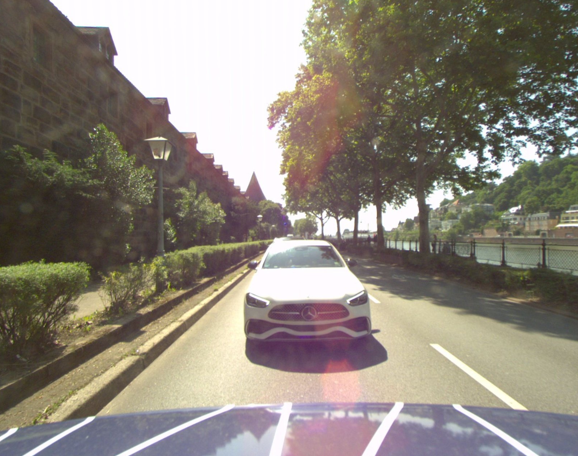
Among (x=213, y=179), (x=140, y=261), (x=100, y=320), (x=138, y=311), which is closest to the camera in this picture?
(x=100, y=320)

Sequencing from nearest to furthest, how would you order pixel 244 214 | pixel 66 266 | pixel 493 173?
pixel 66 266 → pixel 493 173 → pixel 244 214

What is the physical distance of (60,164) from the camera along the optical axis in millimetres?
11337

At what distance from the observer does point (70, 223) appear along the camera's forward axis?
9.38 m

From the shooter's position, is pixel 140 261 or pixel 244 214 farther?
pixel 244 214

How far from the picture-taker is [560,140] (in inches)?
699

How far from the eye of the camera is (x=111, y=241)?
11148 millimetres

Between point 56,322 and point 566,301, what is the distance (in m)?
9.18

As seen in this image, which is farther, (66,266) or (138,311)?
(66,266)

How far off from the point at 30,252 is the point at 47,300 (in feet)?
20.7

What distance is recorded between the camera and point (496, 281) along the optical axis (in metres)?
9.43

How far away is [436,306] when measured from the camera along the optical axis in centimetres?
768

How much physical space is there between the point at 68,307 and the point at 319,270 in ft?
13.9

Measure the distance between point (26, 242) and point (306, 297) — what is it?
764 cm

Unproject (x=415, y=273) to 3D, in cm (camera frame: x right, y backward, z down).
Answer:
(567, -1476, 208)

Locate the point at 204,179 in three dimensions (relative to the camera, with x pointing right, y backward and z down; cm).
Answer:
(-815, -3167, -456)

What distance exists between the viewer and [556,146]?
18.2 meters

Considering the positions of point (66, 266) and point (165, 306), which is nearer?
point (165, 306)

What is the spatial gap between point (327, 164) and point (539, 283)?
28728 mm

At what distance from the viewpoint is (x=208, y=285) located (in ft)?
29.3

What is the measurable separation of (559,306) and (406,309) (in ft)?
10.7

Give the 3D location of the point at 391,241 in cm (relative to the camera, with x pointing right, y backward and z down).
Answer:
(1211, -3895, 162)

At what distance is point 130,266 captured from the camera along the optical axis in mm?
14542
